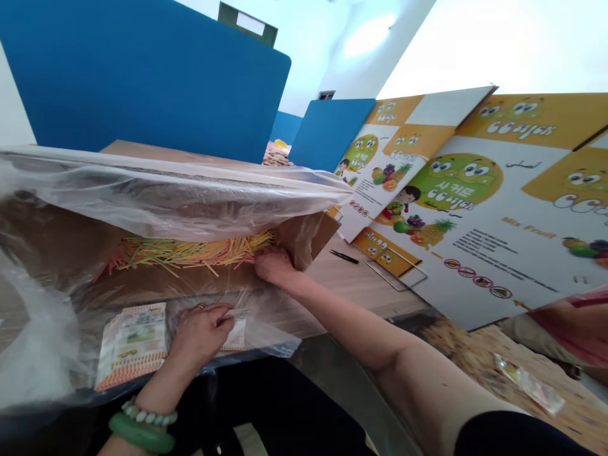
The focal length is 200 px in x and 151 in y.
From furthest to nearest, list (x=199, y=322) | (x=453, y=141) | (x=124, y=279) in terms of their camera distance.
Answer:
(x=453, y=141) → (x=124, y=279) → (x=199, y=322)

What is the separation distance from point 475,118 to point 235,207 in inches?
25.86

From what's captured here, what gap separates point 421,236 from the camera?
65.1 cm

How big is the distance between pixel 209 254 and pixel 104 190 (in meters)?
0.36

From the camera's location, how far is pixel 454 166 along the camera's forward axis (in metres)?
0.58

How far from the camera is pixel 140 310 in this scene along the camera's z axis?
29.0cm

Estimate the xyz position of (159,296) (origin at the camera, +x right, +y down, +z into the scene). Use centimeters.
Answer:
(-26.1, 16.7, 31.8)

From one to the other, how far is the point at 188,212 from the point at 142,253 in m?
0.36

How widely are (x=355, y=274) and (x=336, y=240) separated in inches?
8.87

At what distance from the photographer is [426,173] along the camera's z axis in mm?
634

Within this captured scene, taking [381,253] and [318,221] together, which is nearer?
[318,221]

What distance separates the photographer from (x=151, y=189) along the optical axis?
0.14 m

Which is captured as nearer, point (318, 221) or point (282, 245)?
point (318, 221)

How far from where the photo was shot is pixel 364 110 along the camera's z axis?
1.14 metres

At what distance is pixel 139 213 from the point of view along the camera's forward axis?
0.455ft

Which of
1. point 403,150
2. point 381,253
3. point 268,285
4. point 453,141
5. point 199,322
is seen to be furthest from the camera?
point 381,253

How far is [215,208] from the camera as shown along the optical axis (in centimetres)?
17.1

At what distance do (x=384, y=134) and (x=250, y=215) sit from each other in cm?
75.6

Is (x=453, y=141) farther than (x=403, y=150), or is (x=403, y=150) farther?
(x=403, y=150)

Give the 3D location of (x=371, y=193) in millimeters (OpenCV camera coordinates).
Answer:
(230, -161, 753)

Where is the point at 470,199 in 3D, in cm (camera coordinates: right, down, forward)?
(39.9, -9.2, 56.6)

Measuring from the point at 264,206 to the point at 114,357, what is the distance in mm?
342

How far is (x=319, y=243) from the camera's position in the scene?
383 mm
